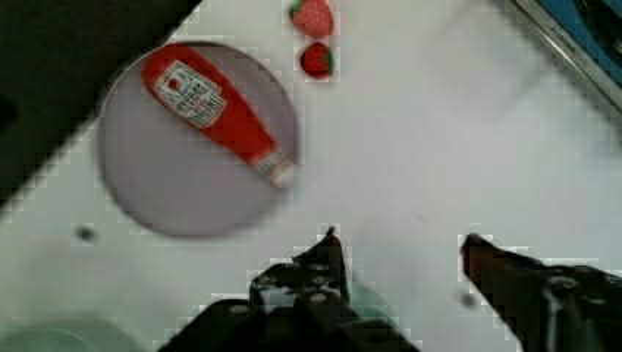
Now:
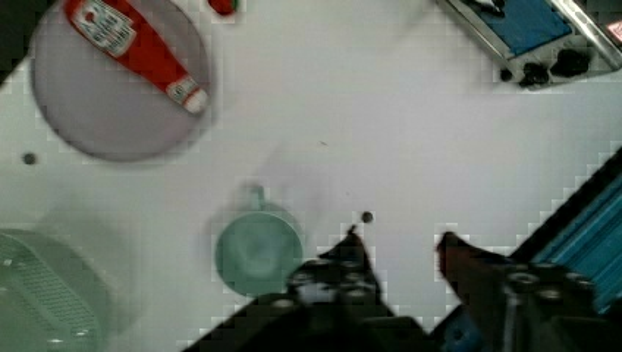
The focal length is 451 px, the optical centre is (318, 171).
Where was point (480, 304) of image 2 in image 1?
on the gripper
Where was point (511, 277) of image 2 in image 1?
on the gripper
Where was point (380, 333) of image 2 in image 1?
on the gripper
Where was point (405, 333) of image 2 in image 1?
on the gripper
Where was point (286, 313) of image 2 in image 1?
on the gripper
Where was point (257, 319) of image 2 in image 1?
on the gripper
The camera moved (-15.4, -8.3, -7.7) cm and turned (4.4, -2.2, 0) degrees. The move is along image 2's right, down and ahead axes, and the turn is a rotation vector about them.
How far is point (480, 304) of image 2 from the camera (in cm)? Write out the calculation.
Match in image 1: it moves with the camera, so can't triangulate
Estimated depth ≈ 14.9 cm
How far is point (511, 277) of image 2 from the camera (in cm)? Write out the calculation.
Match in image 1: it moves with the camera, so can't triangulate
Estimated depth ≈ 12.9 cm
